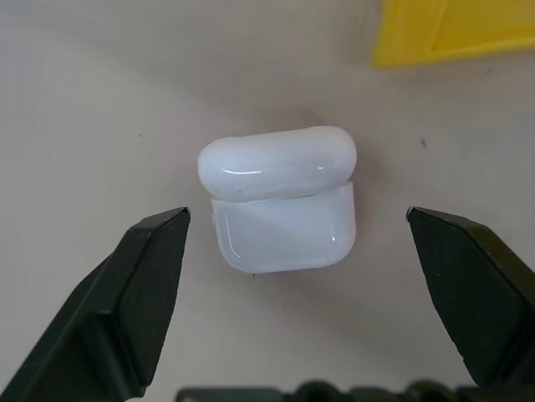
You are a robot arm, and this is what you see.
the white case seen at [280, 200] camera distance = 11 centimeters
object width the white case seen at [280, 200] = 5 centimeters
